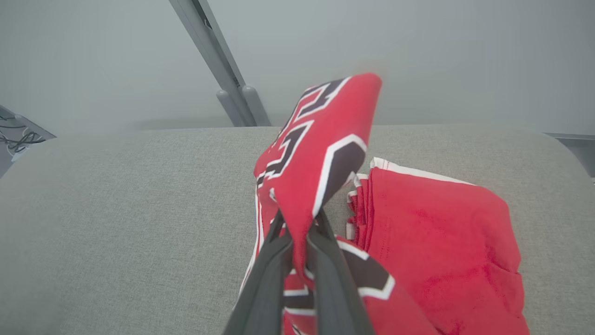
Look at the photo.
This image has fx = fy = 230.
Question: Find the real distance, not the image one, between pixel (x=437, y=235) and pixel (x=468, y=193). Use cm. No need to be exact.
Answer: 6 cm

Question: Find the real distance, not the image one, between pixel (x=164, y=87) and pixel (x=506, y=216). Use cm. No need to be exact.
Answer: 75 cm

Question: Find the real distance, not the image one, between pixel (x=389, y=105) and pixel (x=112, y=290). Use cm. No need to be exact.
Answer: 64 cm

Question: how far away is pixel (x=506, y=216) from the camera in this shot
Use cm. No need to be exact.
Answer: 22 cm

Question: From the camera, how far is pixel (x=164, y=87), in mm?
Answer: 627 mm

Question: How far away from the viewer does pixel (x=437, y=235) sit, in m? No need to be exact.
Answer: 0.21 m

